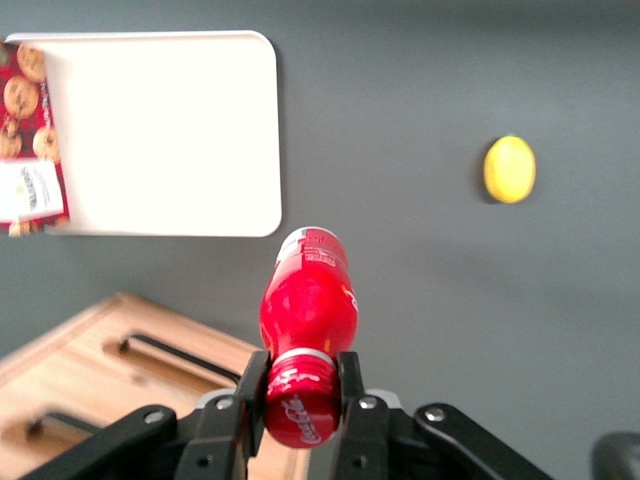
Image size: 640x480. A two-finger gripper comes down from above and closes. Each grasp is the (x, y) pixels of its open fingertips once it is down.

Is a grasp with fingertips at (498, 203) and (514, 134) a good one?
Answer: Yes

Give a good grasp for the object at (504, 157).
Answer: [[495, 203], [517, 135]]

